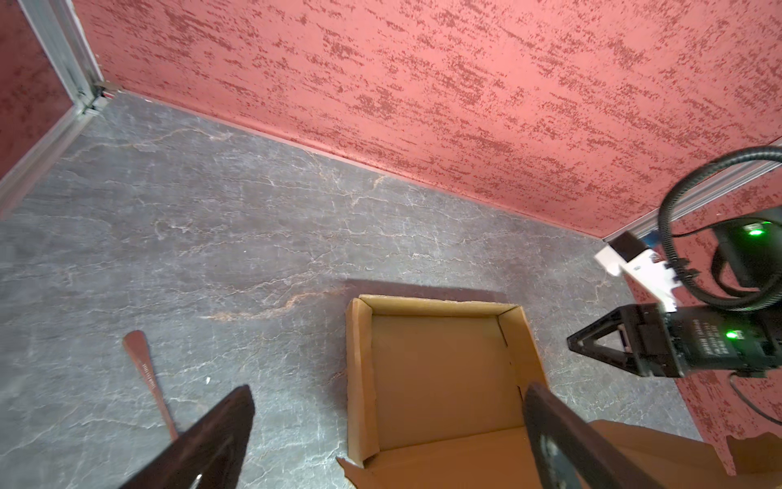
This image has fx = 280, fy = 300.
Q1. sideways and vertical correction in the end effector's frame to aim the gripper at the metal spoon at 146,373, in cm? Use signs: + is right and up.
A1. -24.4, -14.7

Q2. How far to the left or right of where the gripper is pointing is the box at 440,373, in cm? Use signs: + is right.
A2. +7.6

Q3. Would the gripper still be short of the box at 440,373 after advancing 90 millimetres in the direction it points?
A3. yep

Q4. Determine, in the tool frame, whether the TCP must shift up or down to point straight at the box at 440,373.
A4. down

